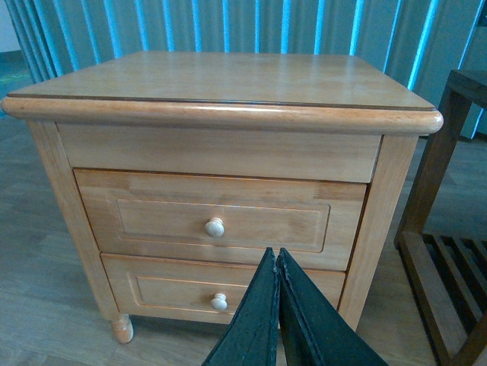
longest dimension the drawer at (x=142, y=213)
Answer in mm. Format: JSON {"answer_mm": 365}
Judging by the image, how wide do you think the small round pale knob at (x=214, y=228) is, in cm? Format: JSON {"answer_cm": 2.5}
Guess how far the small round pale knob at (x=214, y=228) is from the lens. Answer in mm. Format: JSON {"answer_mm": 392}
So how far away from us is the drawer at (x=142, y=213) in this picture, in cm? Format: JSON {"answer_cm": 41.1}
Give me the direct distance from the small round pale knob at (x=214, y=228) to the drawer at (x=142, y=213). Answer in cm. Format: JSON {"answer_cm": 10.2}
